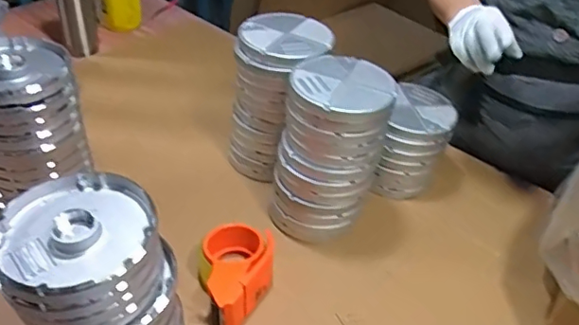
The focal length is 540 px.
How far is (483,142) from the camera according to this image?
928mm

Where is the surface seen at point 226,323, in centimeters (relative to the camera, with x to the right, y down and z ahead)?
(-7.5, 19.1, 64.2)

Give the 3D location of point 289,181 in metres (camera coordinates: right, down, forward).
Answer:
(0.001, 0.026, 0.740)

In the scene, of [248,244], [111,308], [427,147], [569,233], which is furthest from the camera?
[427,147]

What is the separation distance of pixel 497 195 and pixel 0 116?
2.387 ft

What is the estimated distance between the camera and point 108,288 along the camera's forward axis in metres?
0.439

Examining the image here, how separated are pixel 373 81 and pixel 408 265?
26.4cm

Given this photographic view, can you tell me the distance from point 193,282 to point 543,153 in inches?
23.77

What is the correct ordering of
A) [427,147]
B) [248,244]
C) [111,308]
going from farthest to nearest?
[427,147] → [248,244] → [111,308]

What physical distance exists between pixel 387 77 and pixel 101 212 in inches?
15.72

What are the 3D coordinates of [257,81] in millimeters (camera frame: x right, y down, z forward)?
(-45, -116, 773)

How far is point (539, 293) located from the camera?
28.89 inches

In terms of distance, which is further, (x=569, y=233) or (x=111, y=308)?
(x=569, y=233)

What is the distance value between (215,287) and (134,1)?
0.768 meters

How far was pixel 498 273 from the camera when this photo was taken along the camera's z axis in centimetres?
76.2

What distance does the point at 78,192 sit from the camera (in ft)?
1.679

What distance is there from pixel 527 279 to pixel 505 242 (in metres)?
0.066

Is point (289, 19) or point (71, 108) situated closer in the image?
point (71, 108)

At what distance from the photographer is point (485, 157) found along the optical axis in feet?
3.082

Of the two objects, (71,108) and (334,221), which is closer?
(71,108)

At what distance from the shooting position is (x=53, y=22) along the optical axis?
119.5 cm

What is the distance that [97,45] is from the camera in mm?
1140

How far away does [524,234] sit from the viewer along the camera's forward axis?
31.90 inches
